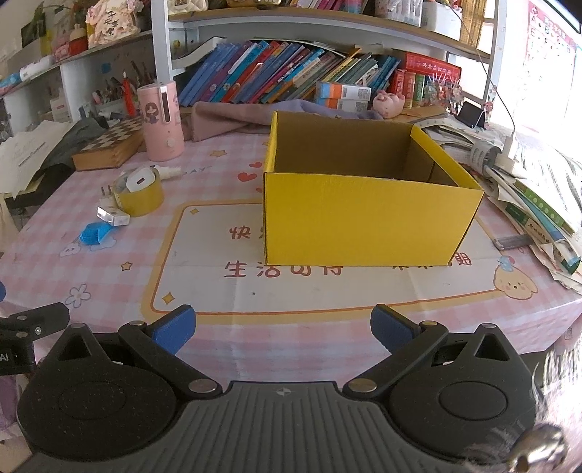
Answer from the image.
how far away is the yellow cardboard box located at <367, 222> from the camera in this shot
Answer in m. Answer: about 0.261 metres
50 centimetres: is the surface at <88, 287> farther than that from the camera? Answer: nope
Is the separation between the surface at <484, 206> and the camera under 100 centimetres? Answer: yep
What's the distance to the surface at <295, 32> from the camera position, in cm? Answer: about 70.7 centimetres
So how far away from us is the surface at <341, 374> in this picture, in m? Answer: about 0.217 metres
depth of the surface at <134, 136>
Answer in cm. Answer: about 54.5 centimetres
